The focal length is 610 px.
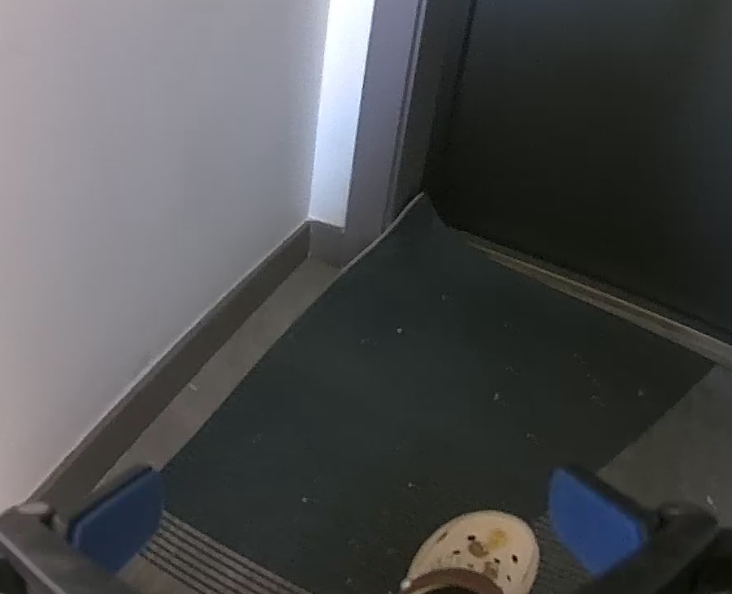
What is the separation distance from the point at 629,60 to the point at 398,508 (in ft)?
2.284

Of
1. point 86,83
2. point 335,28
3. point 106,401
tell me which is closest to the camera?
point 86,83

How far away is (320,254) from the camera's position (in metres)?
0.914

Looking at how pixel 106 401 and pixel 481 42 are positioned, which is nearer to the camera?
pixel 106 401

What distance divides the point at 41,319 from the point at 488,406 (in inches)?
20.49

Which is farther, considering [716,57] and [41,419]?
[716,57]

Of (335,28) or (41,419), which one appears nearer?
(41,419)

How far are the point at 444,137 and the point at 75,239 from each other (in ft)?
2.149

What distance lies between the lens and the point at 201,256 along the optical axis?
0.648 metres

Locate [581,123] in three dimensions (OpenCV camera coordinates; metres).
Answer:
(0.330, -0.271, 0.867)

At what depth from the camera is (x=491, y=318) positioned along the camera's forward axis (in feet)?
2.841

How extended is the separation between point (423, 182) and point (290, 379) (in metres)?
0.405

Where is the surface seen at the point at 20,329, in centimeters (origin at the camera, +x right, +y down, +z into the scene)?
(-26.8, 2.1, 41.6)

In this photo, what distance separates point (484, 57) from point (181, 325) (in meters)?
0.604

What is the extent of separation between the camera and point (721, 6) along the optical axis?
0.679m

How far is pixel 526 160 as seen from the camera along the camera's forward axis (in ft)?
3.071

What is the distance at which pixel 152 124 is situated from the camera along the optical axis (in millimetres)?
488

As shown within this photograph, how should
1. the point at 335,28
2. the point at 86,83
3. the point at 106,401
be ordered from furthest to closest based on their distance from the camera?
the point at 335,28
the point at 106,401
the point at 86,83

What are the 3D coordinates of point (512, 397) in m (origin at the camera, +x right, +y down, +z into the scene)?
(0.187, 0.127, 0.752)

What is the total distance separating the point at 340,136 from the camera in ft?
2.687

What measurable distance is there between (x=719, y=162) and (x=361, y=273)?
57.3 centimetres

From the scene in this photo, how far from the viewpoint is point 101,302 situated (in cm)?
50.9

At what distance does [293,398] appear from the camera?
0.695 m
